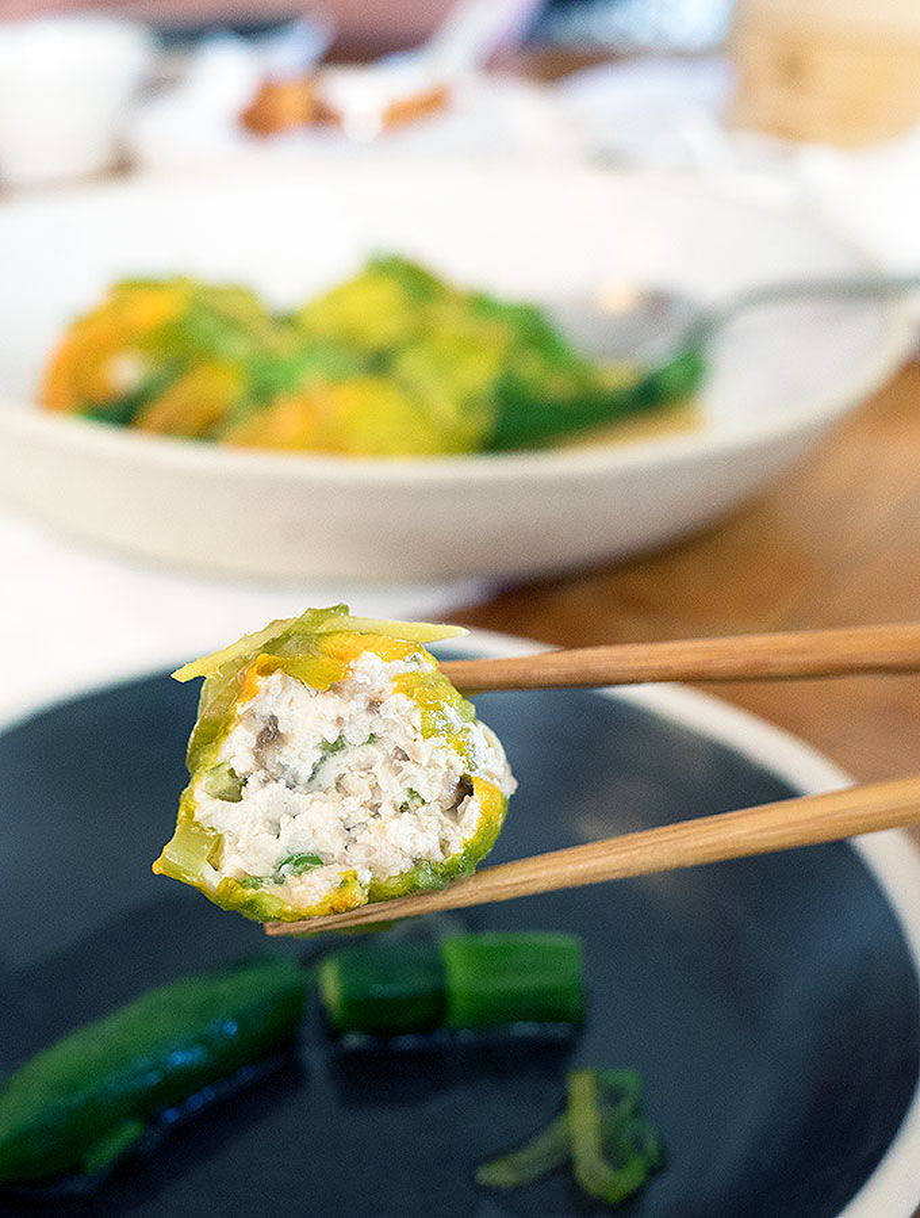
**How far is the zucchini flower half from me, looking through this camera?**
0.225 meters or so.

**Width of the zucchini flower half please.**
Approximately 0.043 meters.

